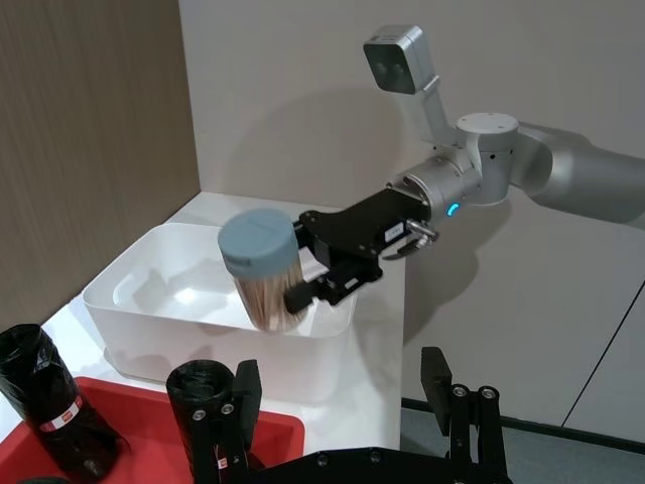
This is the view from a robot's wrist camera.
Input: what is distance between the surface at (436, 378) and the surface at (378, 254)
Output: 0.136 m
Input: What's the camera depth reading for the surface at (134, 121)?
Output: 0.682 m
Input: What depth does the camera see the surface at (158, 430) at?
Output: 0.389 m
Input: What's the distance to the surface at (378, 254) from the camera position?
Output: 0.289 m
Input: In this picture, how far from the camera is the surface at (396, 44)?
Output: 0.272 m
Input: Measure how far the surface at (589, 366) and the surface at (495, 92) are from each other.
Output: 0.724 m
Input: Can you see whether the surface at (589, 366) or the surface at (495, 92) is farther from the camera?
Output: The surface at (589, 366)
